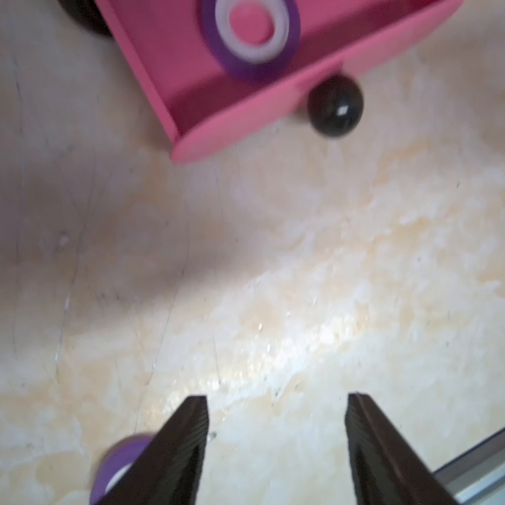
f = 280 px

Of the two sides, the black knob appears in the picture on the right.
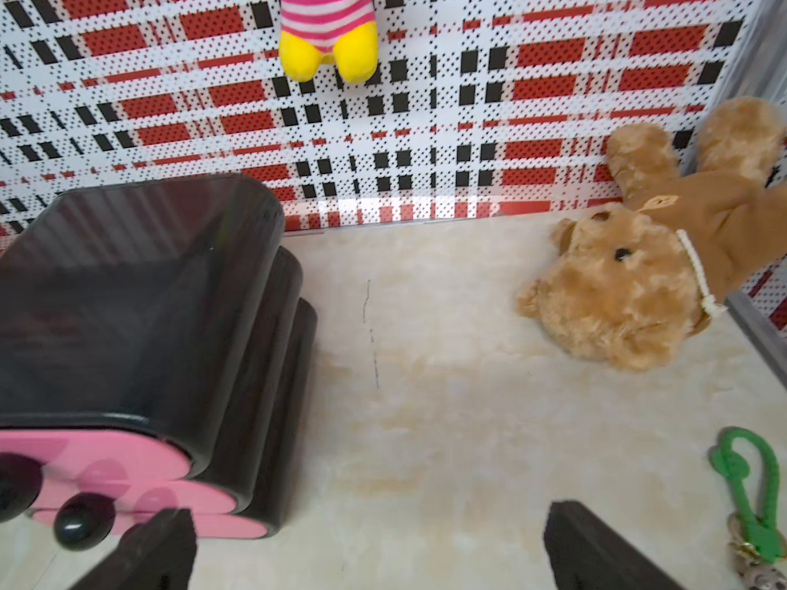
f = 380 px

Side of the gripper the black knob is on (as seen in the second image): left
